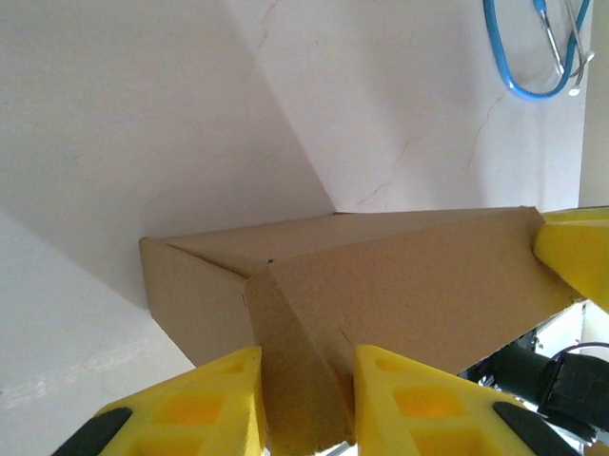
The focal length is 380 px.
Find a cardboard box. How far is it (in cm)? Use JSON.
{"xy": [439, 287], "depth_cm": 12.9}
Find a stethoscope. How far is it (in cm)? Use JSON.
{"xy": [563, 68], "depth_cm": 49.9}
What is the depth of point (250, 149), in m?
0.257
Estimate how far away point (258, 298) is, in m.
0.101
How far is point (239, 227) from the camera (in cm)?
26.0
